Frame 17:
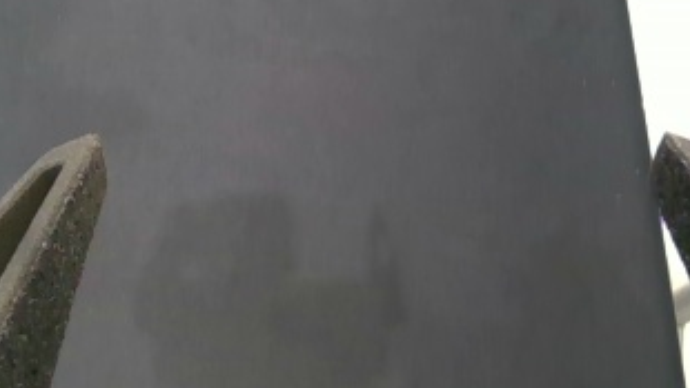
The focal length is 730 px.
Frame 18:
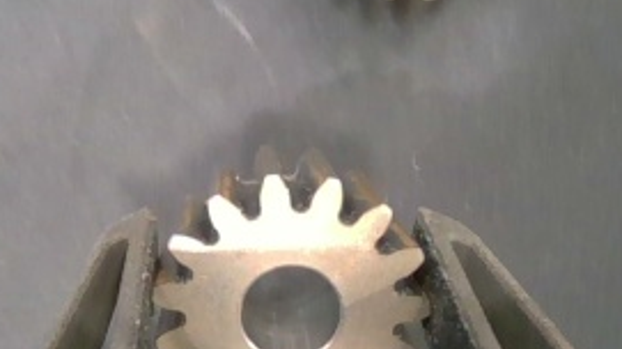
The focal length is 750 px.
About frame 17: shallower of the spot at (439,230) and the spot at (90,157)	spot at (90,157)
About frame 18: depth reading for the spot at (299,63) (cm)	18
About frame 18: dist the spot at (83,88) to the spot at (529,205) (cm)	11
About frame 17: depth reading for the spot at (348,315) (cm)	36
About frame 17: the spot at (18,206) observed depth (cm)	10
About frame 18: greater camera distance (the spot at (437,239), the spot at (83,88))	spot at (83,88)
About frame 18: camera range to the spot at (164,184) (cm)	18
